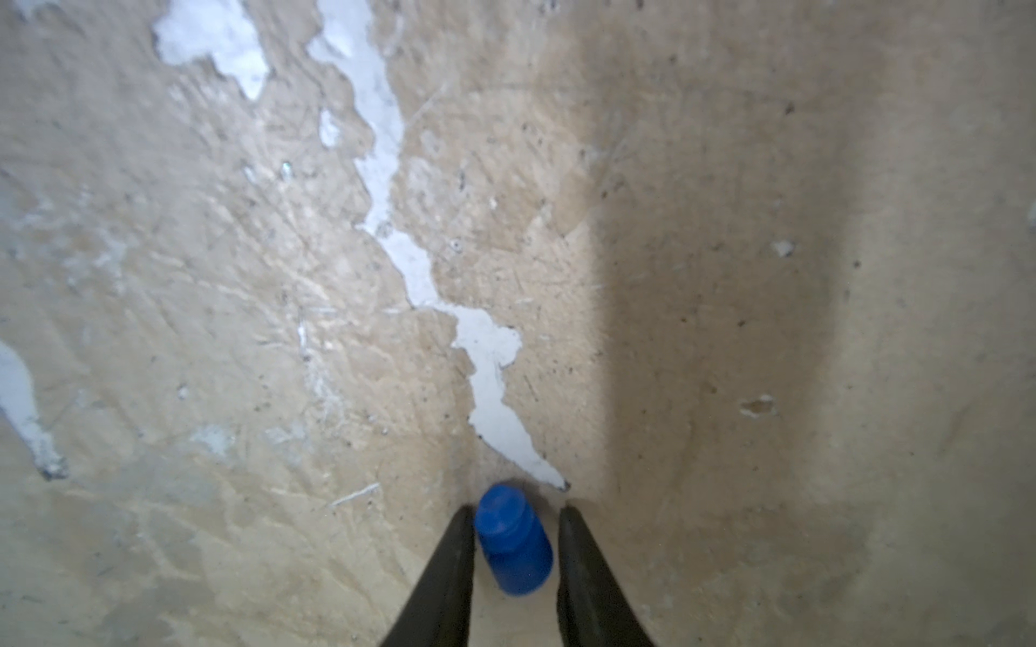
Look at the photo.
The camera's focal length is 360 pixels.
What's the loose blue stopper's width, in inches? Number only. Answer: 0.6
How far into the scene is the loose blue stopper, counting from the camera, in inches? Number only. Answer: 3.3
